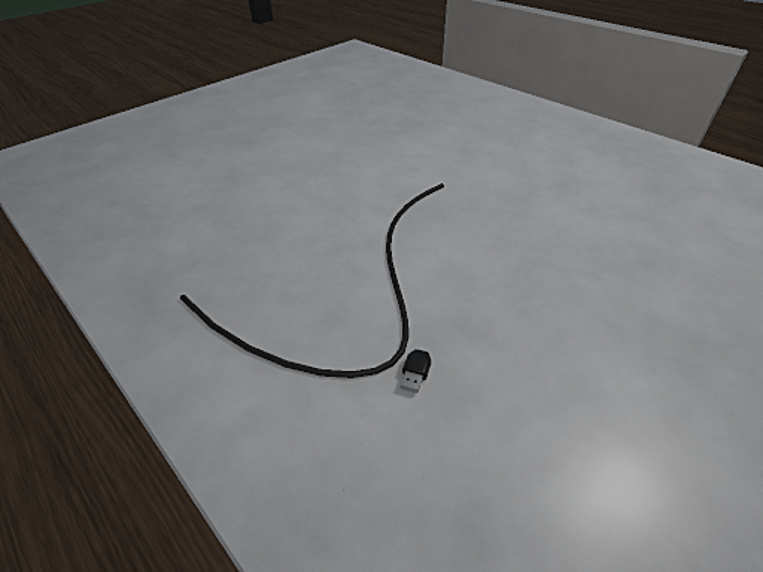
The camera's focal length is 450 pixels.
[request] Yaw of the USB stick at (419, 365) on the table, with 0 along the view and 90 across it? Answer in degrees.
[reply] ~20°
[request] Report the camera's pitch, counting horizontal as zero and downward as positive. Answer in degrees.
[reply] ~45°
